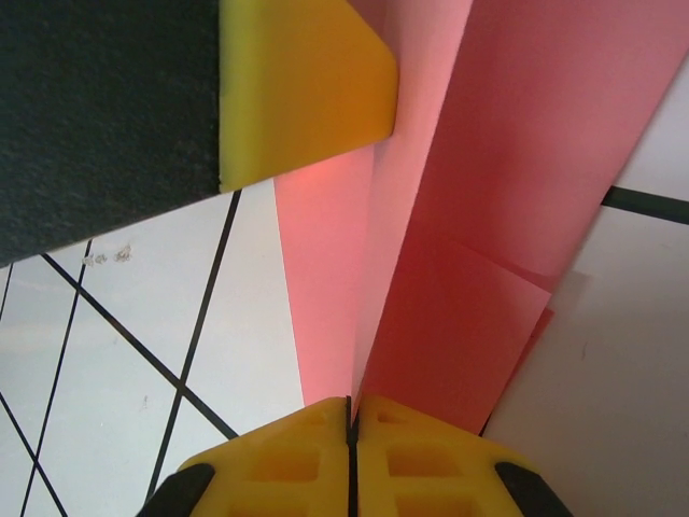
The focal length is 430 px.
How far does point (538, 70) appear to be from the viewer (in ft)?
0.288

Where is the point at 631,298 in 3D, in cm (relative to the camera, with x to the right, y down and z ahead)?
(5.3, 0.7, 7.8)

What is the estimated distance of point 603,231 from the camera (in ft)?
0.267

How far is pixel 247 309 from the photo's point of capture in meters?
0.139

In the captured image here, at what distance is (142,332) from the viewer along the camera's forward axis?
17.5cm

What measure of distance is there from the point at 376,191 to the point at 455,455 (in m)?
0.066

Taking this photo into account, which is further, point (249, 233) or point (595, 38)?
point (249, 233)

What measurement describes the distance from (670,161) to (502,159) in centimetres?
2.9

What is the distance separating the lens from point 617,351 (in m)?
0.079

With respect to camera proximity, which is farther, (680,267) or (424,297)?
(424,297)

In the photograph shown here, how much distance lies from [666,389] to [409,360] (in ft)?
0.159

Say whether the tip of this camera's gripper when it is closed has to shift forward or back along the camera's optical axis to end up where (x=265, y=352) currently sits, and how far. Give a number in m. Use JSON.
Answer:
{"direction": "forward", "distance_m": 0.039}

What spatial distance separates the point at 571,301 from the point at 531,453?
0.032m

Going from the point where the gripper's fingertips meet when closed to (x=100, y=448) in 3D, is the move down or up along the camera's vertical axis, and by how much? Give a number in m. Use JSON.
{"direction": "down", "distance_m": 0.048}

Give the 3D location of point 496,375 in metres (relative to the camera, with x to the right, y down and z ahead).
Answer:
(0.032, 0.024, 0.090)

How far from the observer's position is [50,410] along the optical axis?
22.2 centimetres

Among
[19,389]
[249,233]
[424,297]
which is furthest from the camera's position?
[19,389]

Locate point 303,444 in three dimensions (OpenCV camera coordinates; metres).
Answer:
(-0.007, 0.030, 0.071)

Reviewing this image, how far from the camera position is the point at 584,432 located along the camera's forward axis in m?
0.081

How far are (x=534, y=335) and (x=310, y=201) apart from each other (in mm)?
70

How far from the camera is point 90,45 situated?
48 mm

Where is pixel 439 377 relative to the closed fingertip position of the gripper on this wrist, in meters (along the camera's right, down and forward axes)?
(0.019, -0.009, 0.002)

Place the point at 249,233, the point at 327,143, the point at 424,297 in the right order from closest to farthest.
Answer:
the point at 327,143, the point at 424,297, the point at 249,233

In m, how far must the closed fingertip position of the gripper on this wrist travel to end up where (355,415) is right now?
0.015

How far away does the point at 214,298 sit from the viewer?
0.149 meters
